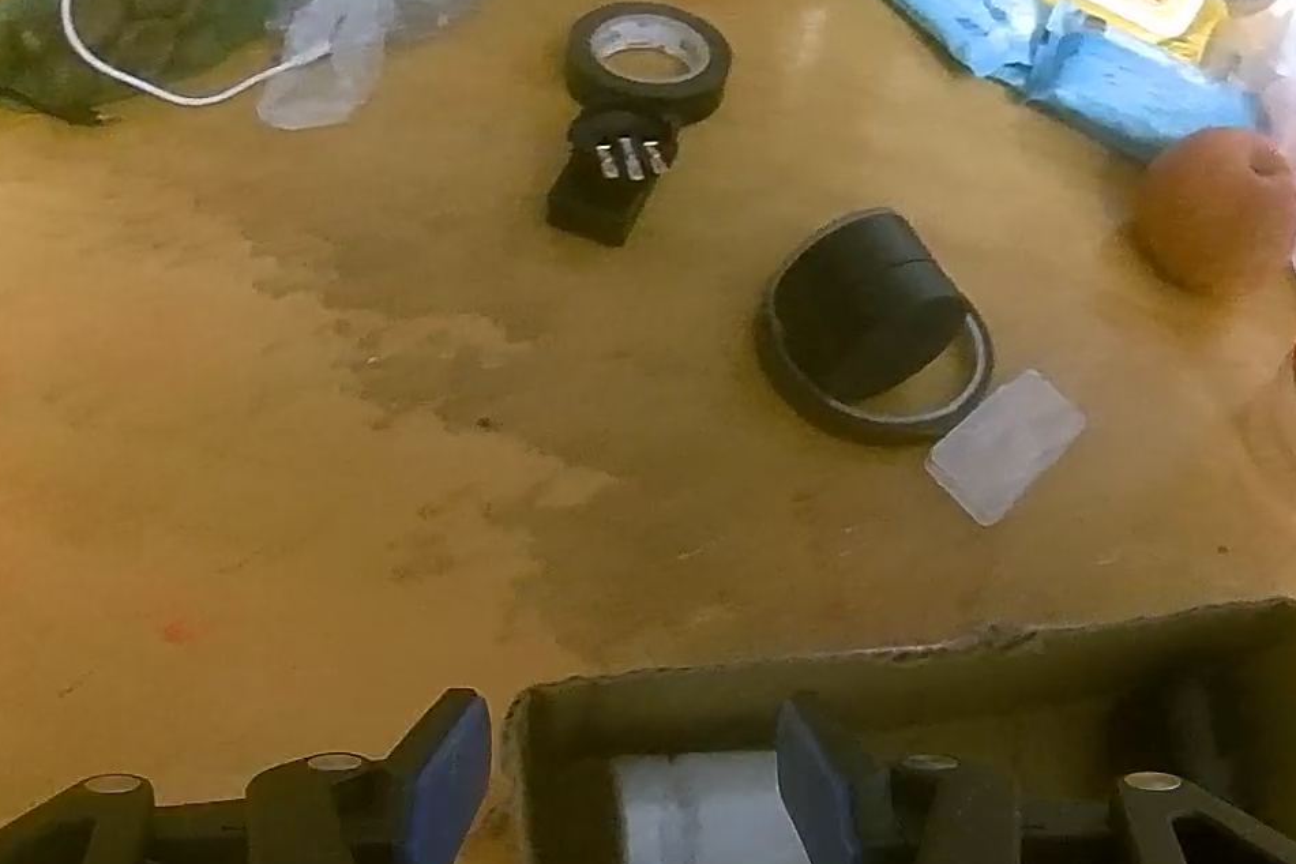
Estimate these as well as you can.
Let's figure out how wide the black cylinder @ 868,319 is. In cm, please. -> 5.8 centimeters.
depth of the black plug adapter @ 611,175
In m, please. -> 0.349 meters.
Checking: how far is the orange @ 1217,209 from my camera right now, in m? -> 0.370 meters.
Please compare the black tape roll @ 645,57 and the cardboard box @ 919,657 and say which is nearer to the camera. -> The cardboard box.
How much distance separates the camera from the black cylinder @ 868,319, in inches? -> 12.2 inches.
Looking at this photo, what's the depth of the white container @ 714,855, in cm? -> 21.9 centimeters.
